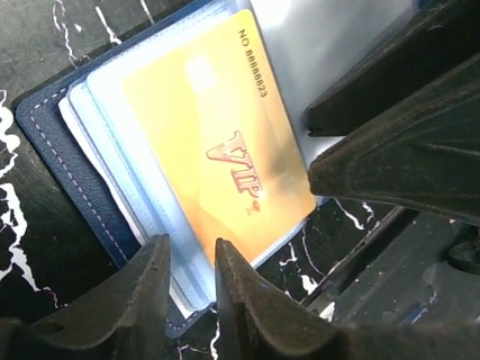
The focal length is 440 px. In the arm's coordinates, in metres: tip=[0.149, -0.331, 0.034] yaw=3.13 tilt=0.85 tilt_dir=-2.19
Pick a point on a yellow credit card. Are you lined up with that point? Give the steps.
Yellow credit card: pixel (222, 146)
Spot straight below the gripper: (181, 243)
Offset right in the picture ≈ 0.016 m
Offset up in the picture ≈ 0.033 m
Picture right, in the arm's axes = (cos(yaw), sin(yaw)) = (cos(3.13), sin(3.13)) = (-1.000, 0.012)
Picture up, in the arm's axes = (-sin(yaw), cos(yaw)) = (-0.012, -1.000)
Move = offset right × picture right + offset up × picture up = 0.016 × (-1.000, 0.012) + 0.033 × (-0.012, -1.000) = (-0.016, -0.033) m
Target = tip + move = (0.149, -0.331) + (-0.016, -0.033) = (0.133, -0.364) m
Distance to move = √((-0.016)² + (-0.033)²) = 0.037 m
Lined up (within 0.02 m)? 0.037 ≥ 0.02, so no
